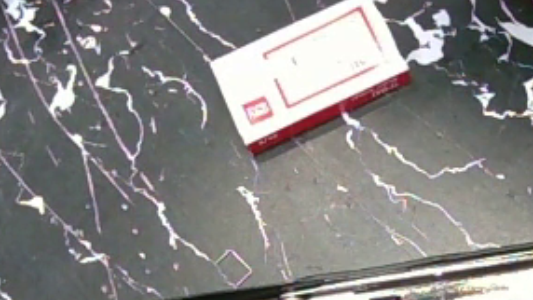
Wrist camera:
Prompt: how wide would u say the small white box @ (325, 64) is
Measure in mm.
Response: ~41 millimeters

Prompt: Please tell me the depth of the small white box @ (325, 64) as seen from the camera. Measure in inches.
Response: ~12.1 inches

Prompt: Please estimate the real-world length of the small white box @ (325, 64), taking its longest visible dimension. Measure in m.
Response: ~0.067 meters

